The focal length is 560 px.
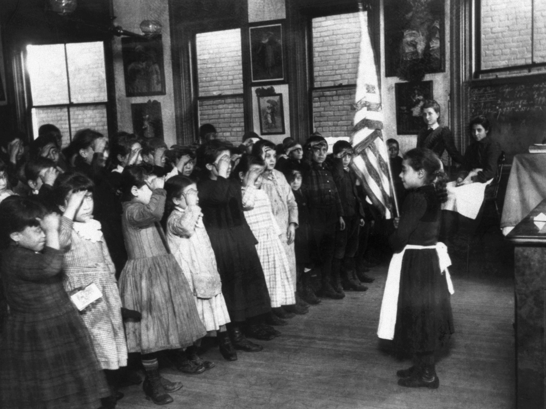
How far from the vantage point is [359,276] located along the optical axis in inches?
208

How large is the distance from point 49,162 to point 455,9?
458 centimetres

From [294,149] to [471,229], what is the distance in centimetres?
199

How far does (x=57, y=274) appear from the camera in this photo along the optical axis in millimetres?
2448

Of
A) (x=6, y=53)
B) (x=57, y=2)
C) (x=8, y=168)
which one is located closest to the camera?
(x=8, y=168)

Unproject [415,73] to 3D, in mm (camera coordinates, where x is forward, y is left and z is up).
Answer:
(6195, -1569, 1443)

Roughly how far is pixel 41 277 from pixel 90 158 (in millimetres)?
1803

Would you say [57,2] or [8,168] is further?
[57,2]

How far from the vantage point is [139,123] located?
765cm

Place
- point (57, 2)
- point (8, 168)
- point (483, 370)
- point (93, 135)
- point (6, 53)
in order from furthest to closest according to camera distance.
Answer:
1. point (6, 53)
2. point (57, 2)
3. point (8, 168)
4. point (93, 135)
5. point (483, 370)

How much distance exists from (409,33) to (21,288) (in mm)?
5139

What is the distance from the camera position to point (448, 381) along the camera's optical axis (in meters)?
2.99

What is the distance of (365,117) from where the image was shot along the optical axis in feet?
18.4

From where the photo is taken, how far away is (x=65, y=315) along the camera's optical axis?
2399 mm

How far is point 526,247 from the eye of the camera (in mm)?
2199

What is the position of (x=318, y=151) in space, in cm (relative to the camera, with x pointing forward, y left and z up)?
(456, -37, 43)

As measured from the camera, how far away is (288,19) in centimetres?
680

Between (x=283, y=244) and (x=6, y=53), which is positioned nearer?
(x=283, y=244)

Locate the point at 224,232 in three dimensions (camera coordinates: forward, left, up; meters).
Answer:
(3.54, 0.30, -0.18)

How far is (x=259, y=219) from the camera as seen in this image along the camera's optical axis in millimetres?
3928

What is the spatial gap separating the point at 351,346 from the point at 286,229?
1.11 meters

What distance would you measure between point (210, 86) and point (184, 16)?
3.10 feet

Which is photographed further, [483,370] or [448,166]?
[448,166]
